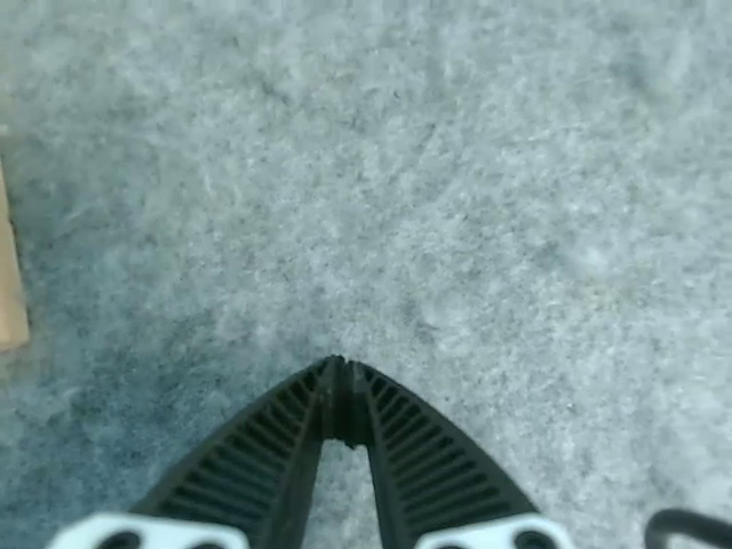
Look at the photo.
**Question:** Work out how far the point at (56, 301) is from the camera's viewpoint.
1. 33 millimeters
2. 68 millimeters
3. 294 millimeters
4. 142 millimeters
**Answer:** 4

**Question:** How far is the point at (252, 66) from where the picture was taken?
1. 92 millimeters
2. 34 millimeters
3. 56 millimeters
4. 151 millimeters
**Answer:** 4

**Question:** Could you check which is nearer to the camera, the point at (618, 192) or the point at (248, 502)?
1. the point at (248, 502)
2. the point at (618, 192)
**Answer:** 1

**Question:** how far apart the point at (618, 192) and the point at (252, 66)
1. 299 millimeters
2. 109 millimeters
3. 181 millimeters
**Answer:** 2

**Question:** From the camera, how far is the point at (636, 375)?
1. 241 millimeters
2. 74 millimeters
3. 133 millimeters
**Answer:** 3

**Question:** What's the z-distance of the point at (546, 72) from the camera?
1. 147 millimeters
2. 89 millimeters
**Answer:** 1

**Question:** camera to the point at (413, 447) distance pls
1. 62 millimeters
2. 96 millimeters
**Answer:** 2

